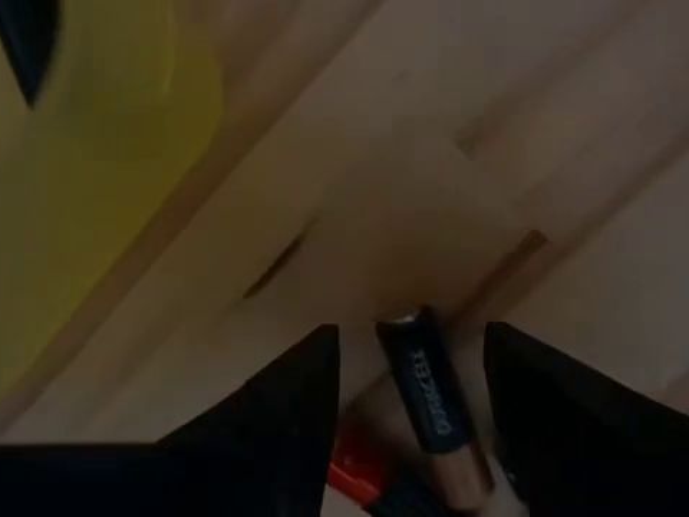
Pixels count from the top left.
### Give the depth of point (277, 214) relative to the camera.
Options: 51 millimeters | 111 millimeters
111 millimeters

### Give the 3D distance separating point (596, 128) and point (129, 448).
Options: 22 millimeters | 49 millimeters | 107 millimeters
107 millimeters

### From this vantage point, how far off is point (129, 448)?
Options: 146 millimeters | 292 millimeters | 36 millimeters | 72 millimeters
36 millimeters

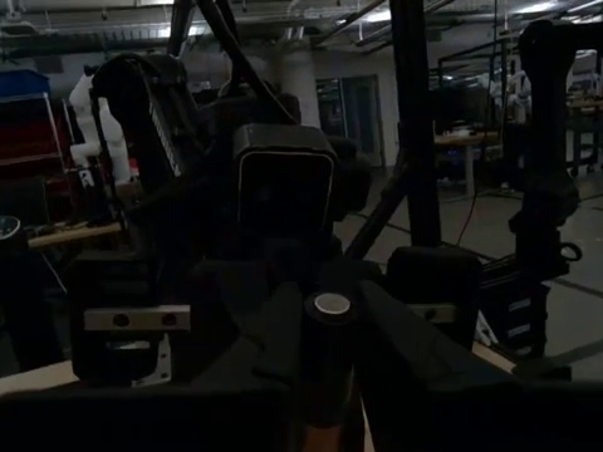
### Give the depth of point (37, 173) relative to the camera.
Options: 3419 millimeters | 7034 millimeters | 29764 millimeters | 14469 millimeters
3419 millimeters

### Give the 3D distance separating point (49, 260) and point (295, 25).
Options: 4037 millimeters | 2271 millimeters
4037 millimeters

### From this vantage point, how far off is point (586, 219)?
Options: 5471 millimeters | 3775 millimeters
3775 millimeters

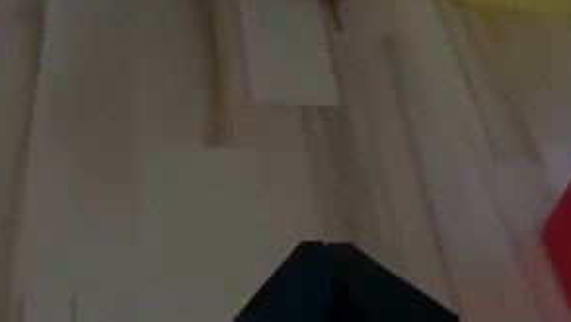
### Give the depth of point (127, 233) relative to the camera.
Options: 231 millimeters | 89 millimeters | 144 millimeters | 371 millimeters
231 millimeters

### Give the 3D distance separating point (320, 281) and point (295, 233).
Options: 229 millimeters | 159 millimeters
159 millimeters

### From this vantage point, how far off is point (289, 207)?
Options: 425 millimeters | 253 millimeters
253 millimeters

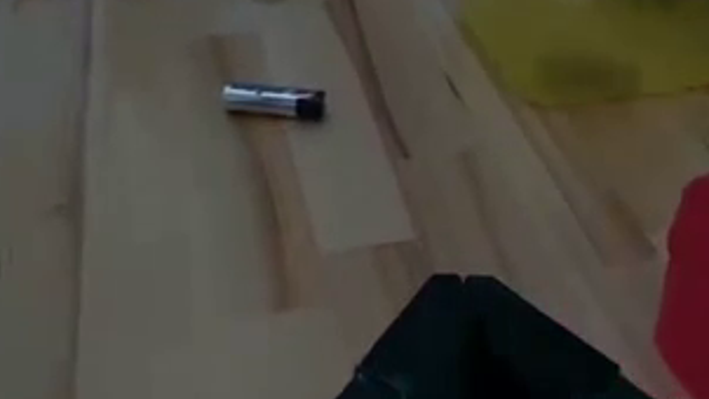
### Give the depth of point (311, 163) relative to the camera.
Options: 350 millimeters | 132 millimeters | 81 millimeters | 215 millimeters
350 millimeters

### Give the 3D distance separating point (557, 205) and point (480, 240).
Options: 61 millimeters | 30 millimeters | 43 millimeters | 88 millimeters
43 millimeters

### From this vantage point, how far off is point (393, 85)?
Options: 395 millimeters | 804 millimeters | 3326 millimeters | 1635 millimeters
395 millimeters

